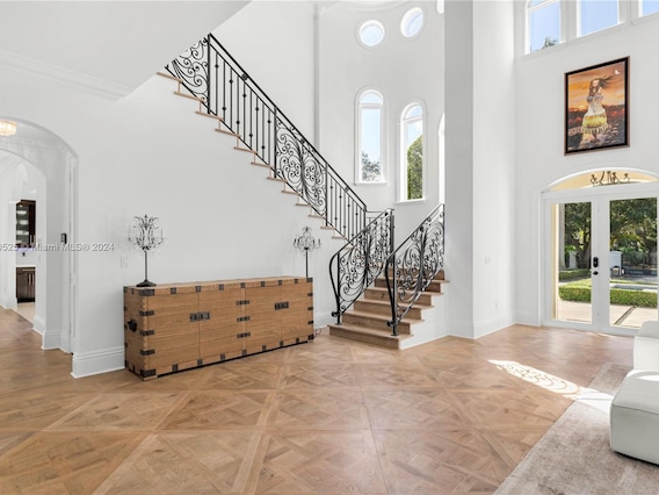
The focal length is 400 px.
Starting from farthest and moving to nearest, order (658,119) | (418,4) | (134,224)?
(418,4) > (658,119) > (134,224)

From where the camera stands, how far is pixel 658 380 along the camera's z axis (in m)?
2.83

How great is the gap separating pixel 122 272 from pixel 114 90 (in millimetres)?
1983

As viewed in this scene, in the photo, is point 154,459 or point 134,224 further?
point 134,224

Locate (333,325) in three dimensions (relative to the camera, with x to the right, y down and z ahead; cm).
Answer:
(7, 120, 618)

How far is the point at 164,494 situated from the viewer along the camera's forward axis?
86.2 inches

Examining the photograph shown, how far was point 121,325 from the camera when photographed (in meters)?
4.61

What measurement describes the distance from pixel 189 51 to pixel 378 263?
4420 millimetres

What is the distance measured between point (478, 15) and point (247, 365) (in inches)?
239

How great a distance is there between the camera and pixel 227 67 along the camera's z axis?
278 inches

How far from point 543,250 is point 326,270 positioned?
12.3 ft

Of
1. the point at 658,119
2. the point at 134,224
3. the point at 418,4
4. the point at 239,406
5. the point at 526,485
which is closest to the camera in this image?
the point at 526,485

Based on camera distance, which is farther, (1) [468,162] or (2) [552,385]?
(1) [468,162]

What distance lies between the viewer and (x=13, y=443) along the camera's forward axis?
2.81m

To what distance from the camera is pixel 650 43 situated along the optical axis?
5.83 metres

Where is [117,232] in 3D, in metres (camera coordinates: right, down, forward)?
(-2.39, -0.16, 4.59)

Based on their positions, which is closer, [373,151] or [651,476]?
[651,476]

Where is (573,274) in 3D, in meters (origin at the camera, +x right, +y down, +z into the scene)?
(4.09, 0.46, 6.66)

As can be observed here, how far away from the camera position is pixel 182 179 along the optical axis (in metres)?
5.06

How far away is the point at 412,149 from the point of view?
347 inches

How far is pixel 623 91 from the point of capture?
19.9ft

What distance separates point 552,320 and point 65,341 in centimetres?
749

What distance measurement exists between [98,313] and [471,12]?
21.4ft
